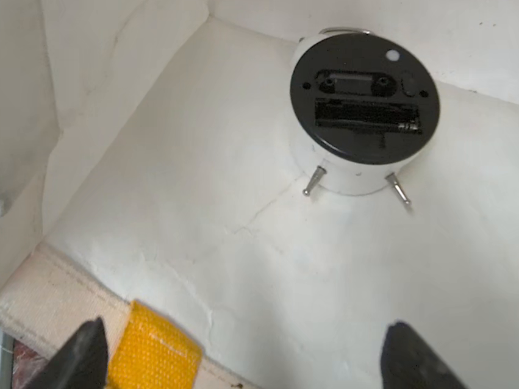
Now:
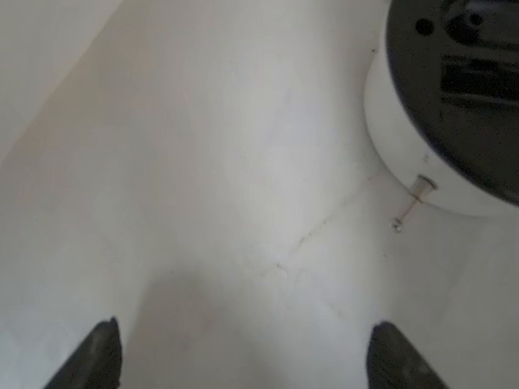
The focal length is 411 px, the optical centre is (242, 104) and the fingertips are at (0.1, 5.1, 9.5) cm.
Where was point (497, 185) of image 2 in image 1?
[343, 153]
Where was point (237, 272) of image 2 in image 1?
[221, 230]
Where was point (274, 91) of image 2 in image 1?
[238, 133]
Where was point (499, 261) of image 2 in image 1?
[367, 218]
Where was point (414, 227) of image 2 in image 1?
[322, 204]
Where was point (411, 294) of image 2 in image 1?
[321, 239]
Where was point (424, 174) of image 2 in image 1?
[319, 164]
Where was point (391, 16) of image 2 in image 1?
[291, 81]
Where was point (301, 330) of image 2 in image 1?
[259, 261]
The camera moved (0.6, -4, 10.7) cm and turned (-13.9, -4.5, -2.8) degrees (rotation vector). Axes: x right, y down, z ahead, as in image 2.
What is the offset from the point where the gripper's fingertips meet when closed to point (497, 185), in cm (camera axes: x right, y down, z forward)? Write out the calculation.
In image 1: (343, 153)
Lens distortion: small
With the camera's turn undone = (343, 153) rotated by (13.9, 4.5, 2.8) degrees = (378, 59)
Parallax in y = 59 − 185 = -126 px
Pixels from centre = 59 − 104 = -45 px
Depth = (focal length × move down − pixels from centre × move ahead) / parallax = (411 × (-4) − (-45) × 10.7) / (-126) = (-1644 − (-481.5)) / (-126) = -1162.5 / (-126) = 9.2 cm
Right of the camera = (x − centre x) × depth / focal length = (497 − 242) × 9.2 / 411 = 5.7 cm
Down from the camera = (y − centre y) × depth / focal length = (185 − 104) × 9.2 / 411 = 1.8 cm
Offset = (right, down, depth) − fingertips = (5.7, 1.8, 9.2) − (0.1, 5.1, 9.5) = (5.6, -3.3, -0.3) cm
Is that point where the fingertips would close? no
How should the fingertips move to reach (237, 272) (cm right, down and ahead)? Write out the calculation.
In image 1: (221, 230)
Lens distortion: small
With the camera's turn undone = (221, 230) rotated by (13.9, 4.5, 2.8) degrees = (250, 126)
Parallax in y = 126 − 272 = -146 px
Pixels from centre = 126 − 104 = 22 px
Depth = (focal length × move down − pixels from centre × move ahead) / parallax = (411 × (-4) − 22 × 10.7) / (-146) = (-1644 − 235.4) / (-146) = -1879.4 / (-146) = 12.9 cm
Right of the camera ≈ -0.1 cm
Down from the camera ≈ 4.9 cm
Offset = (right, down, depth) − fingertips = (-0.1, 4.9, 12.9) − (0.1, 5.1, 9.5) = (-0.2, -0.2, 3.4) cm
Is that point where the fingertips would close? no
